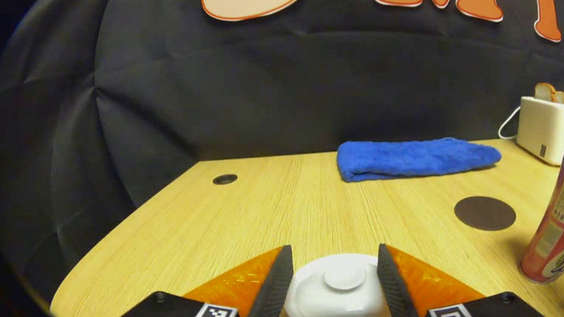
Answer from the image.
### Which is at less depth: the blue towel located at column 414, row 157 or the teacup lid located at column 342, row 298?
The teacup lid

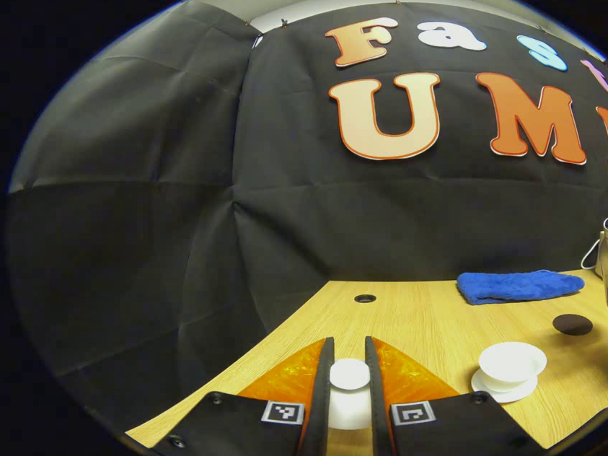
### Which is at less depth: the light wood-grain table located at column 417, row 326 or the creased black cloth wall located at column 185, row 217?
The light wood-grain table

